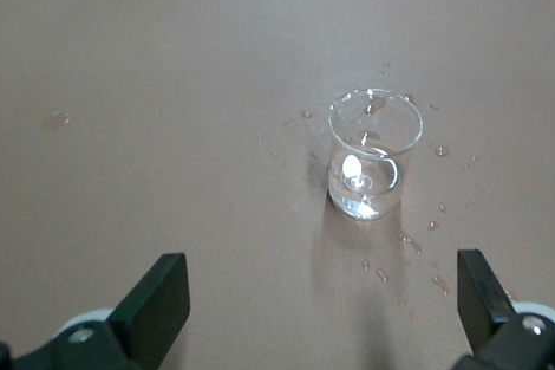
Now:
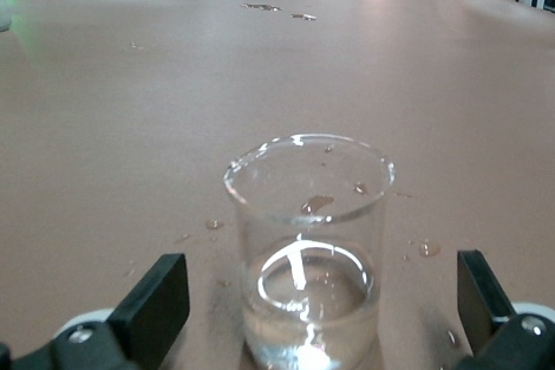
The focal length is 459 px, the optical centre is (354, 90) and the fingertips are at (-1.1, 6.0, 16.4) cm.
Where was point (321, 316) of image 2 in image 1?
[370, 188]
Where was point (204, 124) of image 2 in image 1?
[292, 23]
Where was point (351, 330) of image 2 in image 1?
[386, 198]
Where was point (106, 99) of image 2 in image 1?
out of view
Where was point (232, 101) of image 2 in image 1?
out of view
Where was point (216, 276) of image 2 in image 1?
[310, 150]
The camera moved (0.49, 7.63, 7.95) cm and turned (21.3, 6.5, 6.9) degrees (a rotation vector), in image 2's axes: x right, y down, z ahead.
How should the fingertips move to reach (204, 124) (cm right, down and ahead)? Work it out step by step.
Same point in image 1: (292, 23)
Lens distortion: small
Corrected for the turn = (292, 23) rotated by (-21.3, -6.5, -6.9) degrees = (238, 208)
Shift in y = 208 - 124 = 84 px
Pixels from centre = 208 - 90 = 118 px
Depth = (focal length * move down - pixels from centre * move ahead) / shift = (459 * 7.63 - 118 * 7.95) / 84 = (3502.17 - 938.1) / 84 = 2564.07 / 84 = 30.5 cm
Right of the camera = (x - centre x) * depth / focal length = (204 - 354) * 30.5 / 459 = -10.0 cm
Down from the camera = (y - centre y) * depth / focal length = (124 - 90) * 30.5 / 459 = 2.3 cm
Offset = (right, down, depth) - fingertips = (-10.0, 2.3, 30.5) - (-1.1, 6.0, 16.4) = (-8.9, -3.7, 14.1) cm
Would the fingertips close on that exact spot? no
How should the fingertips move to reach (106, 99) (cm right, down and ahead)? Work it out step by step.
Same point in image 1: out of view, so can't triangulate
Depth ~ 34.6 cm
Right of the camera ~ -18.9 cm
Down from the camera ~ 0.7 cm
Offset = (right, down, depth) - fingertips = (-18.9, 0.7, 34.6) - (-1.1, 6.0, 16.4) = (-17.8, -5.3, 18.2) cm
Would the fingertips close on that exact spot? no
